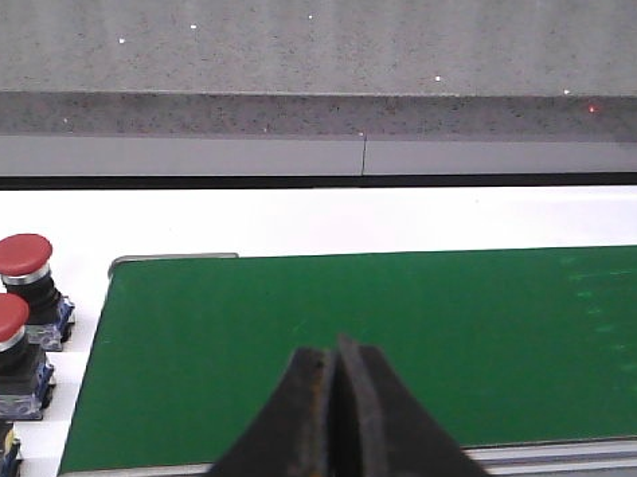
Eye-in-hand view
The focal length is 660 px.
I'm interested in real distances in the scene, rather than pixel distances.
- How far does the point at (62, 401) sit from the point at (273, 19)? Tell me briefly.
- About 0.450 m apart.
- How far does the point at (618, 321) sit from the point at (543, 460)? Tell me briefly.
- About 0.108 m apart.
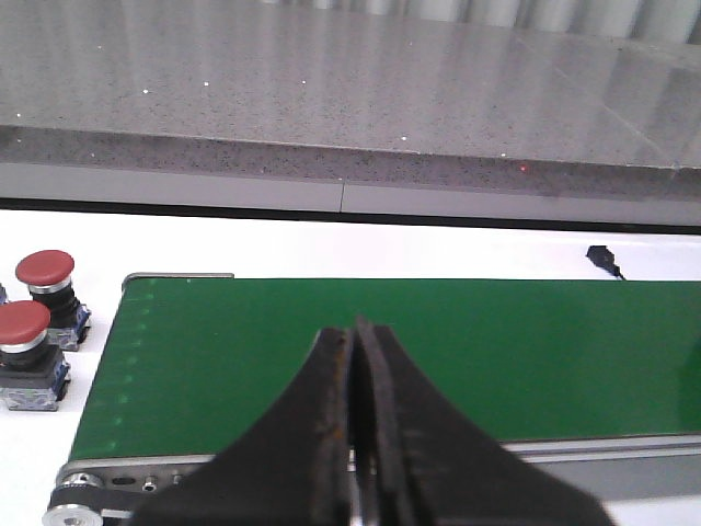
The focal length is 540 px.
- How far does the point at (9, 152) sit from the point at (541, 384)? Tell me briefly.
- About 0.530 m apart.
- How far does the point at (277, 107) sit from the point at (434, 133)? Tell me briefly.
- About 0.184 m apart.
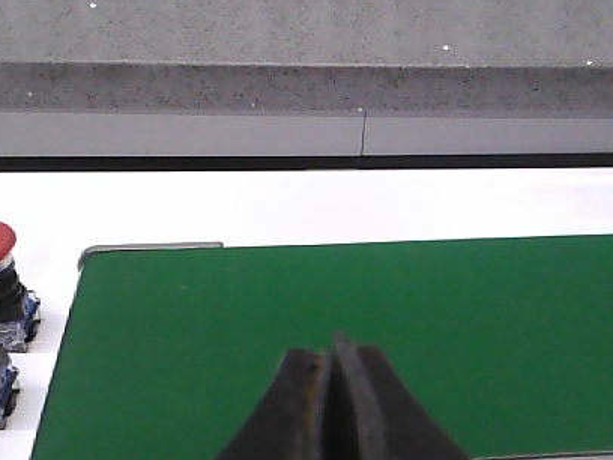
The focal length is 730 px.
- How far does the point at (114, 107) sit from the point at (39, 2)? Tell me briefly.
- About 0.142 m apart.
- How far does the point at (268, 48) sit from the point at (104, 212)? Tell me briefly.
- About 0.179 m apart.
